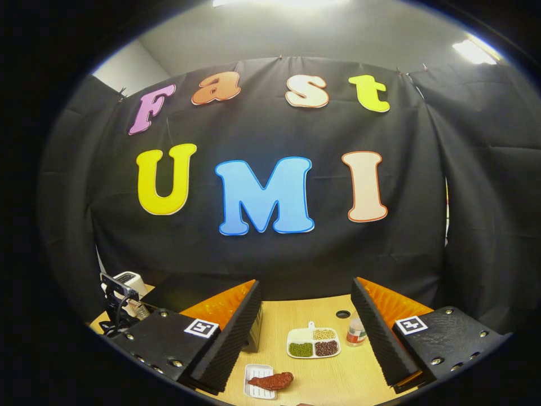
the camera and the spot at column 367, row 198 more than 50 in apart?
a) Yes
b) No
b)
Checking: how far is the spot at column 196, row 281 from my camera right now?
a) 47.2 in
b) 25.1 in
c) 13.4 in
b)
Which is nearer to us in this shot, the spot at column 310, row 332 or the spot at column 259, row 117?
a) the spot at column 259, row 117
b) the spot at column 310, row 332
b)
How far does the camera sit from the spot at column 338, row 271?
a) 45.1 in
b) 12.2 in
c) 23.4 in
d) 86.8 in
c)
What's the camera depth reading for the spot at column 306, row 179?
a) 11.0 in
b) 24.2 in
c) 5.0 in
b)
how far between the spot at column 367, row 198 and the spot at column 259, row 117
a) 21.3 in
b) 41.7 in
a)
